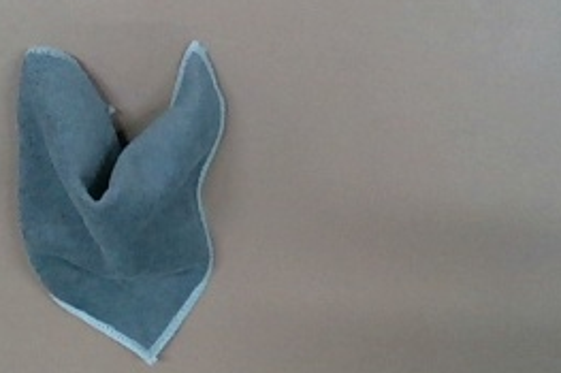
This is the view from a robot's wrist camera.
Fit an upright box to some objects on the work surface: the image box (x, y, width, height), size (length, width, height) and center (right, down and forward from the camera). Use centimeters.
1. blue cloth: [17, 43, 209, 321], [20.7, 12.9, 9.1], [-10.3, 2.2, 50.9] cm

